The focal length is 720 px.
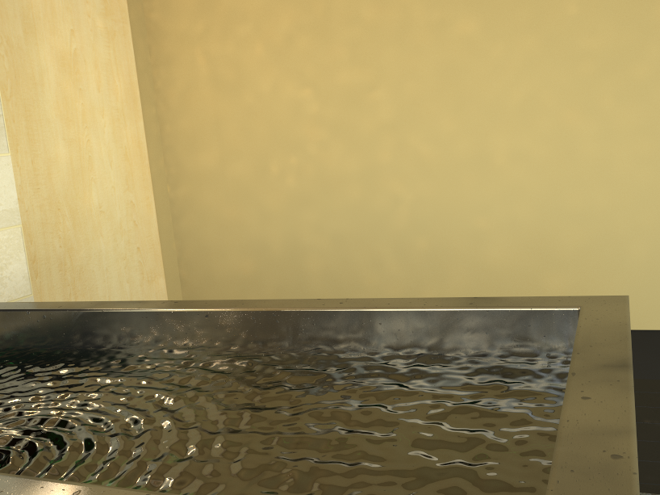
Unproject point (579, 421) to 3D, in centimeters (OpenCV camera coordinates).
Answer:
(33, 23, 96)

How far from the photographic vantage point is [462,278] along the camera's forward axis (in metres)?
4.05

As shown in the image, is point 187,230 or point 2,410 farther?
point 187,230

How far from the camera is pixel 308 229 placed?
4345mm

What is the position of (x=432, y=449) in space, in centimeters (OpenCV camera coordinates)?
(17, 33, 119)

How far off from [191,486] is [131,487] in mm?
108

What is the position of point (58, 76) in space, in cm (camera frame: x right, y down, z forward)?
(-145, -91, 375)

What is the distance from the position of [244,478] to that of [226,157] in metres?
3.48

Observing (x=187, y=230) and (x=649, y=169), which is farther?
(x=187, y=230)

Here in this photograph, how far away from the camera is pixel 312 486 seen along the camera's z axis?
1.10 m

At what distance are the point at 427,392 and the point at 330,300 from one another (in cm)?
45

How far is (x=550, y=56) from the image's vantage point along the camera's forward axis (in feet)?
12.1

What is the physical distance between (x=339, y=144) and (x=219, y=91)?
85cm

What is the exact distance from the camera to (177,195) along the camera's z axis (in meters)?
4.64

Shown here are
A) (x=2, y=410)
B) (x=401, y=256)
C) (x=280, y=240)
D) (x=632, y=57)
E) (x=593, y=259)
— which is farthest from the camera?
(x=280, y=240)

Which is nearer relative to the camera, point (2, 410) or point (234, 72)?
point (2, 410)

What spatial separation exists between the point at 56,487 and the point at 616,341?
0.93 meters

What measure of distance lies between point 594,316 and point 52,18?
3321mm

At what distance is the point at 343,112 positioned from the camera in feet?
13.5

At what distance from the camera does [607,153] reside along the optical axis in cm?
366

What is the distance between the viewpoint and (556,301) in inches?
61.9

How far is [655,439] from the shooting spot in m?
2.53

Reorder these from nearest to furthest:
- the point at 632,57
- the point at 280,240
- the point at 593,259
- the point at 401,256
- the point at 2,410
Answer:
1. the point at 2,410
2. the point at 632,57
3. the point at 593,259
4. the point at 401,256
5. the point at 280,240
